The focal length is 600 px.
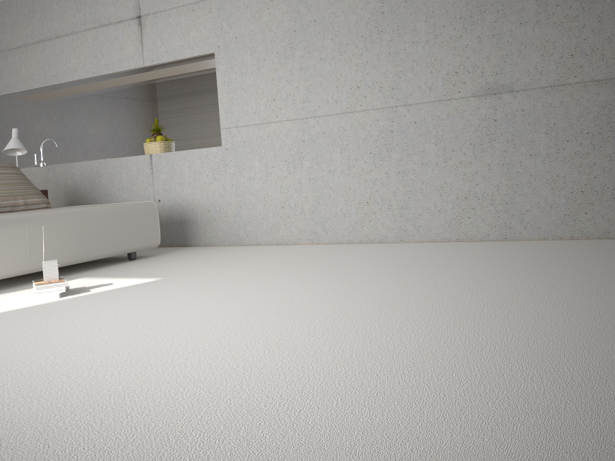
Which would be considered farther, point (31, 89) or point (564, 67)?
point (31, 89)

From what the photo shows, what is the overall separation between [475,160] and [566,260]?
139 cm

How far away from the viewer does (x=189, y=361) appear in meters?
2.26

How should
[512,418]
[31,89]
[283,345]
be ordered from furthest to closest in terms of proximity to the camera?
[31,89] → [283,345] → [512,418]

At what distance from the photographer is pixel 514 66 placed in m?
4.69

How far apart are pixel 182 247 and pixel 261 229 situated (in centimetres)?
99

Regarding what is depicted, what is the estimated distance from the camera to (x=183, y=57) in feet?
20.2

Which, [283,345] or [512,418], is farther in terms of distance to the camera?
[283,345]

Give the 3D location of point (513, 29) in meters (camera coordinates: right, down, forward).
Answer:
(1.62, -1.59, 4.66)

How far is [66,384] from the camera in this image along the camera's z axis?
6.91ft

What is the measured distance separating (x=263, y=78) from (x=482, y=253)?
2737mm

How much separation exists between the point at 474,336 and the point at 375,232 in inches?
123

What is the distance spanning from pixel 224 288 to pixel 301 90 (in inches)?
99.2

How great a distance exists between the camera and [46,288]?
382cm

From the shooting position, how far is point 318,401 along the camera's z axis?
1.78m

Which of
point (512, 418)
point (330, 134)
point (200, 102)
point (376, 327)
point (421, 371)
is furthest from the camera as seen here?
point (200, 102)

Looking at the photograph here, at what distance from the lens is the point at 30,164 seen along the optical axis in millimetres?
9069

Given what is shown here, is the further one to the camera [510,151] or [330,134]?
[330,134]

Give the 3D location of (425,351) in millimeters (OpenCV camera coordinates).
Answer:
(412, 421, 2165)

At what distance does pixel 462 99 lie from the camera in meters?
4.91

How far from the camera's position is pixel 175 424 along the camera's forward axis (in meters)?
1.69

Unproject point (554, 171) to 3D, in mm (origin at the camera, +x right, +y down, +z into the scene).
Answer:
(1907, -458, 4659)

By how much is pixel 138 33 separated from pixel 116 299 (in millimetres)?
3809
